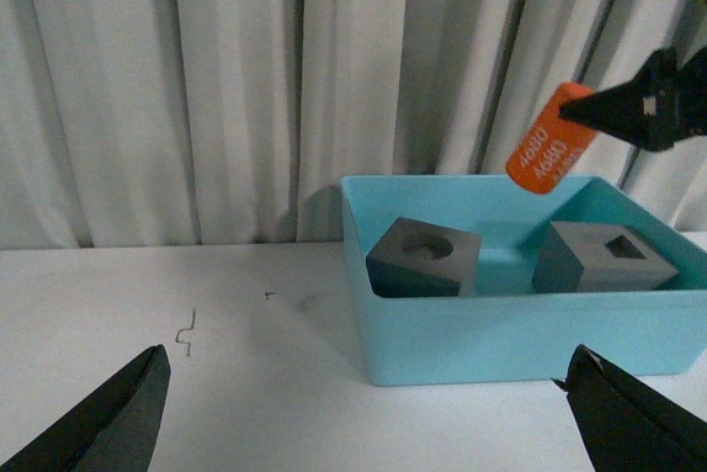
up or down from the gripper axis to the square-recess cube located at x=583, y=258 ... down
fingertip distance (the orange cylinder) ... 13 inches
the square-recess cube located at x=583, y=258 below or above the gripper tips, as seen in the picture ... above
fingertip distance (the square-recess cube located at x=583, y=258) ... 17 inches
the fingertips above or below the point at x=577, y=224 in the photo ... below
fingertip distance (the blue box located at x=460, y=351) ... 13 inches
